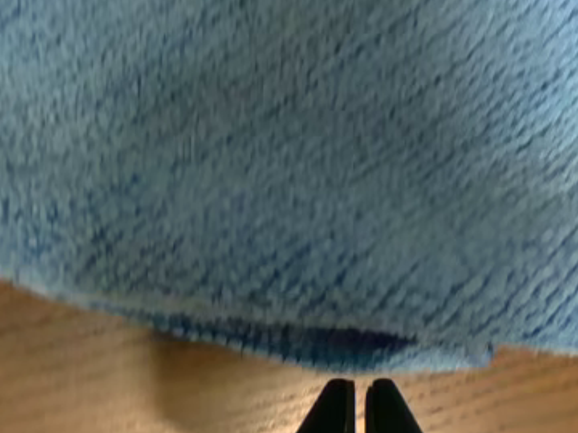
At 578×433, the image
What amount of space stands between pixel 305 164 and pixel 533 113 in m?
0.050

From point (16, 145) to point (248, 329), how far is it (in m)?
0.055

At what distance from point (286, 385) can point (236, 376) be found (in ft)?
0.036

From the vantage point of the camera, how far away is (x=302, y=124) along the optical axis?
0.105 meters

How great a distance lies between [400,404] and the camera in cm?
7.9

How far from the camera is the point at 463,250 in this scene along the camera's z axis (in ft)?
0.318

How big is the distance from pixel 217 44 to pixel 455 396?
0.304 feet

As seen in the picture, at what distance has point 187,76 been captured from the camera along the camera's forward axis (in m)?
0.107

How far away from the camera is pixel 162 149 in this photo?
10.4 centimetres

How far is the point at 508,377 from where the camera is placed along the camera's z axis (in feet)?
0.379

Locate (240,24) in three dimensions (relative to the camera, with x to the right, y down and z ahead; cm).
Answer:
(-0.9, -3.8, 10.7)

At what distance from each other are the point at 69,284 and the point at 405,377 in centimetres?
7.1

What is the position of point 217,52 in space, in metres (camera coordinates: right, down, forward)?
(-0.014, -0.033, 0.107)

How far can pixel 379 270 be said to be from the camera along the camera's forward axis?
95mm

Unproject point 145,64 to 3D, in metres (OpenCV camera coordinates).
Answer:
(-0.028, -0.030, 0.107)

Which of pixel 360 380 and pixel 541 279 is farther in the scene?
pixel 360 380

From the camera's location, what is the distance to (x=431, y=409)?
0.116 metres

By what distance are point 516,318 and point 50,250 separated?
0.277 ft

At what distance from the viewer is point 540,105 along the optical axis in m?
0.105

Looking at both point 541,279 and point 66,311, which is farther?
point 66,311
